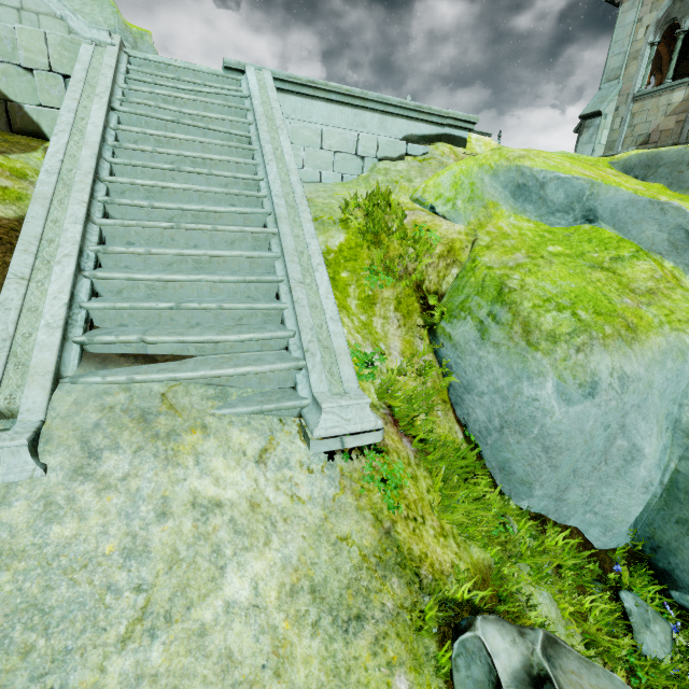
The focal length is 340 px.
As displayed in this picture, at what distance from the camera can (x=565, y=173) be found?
6238mm

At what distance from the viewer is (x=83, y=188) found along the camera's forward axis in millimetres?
3861

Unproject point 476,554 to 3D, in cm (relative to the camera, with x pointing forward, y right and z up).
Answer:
(371, 142, -227)

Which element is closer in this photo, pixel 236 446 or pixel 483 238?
pixel 236 446

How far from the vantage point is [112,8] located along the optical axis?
1129cm

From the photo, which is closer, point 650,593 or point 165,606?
point 165,606

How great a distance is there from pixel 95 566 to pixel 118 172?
15.1 ft

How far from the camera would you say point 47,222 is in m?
3.54

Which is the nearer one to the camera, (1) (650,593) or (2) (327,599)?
(2) (327,599)

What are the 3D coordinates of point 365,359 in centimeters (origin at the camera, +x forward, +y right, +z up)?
(441, 27, -19)

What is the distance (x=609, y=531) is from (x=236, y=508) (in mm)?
4905

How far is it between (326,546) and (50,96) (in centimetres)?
774

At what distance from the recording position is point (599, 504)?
454 centimetres

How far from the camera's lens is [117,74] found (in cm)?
552

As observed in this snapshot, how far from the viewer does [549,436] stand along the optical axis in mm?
4242

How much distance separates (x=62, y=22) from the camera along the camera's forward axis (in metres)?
5.40

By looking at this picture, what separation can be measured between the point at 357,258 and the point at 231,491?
12.9 ft

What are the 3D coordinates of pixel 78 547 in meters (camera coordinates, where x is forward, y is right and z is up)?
(2.13, -1.65, -1.25)

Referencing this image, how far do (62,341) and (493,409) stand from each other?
4.81 m

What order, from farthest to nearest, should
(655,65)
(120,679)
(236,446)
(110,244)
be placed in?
(655,65) > (110,244) > (236,446) > (120,679)

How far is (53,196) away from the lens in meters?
3.72

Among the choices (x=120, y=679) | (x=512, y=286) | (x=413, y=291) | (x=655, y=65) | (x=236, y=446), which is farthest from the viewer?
(x=655, y=65)

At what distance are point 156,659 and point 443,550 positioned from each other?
2450 millimetres
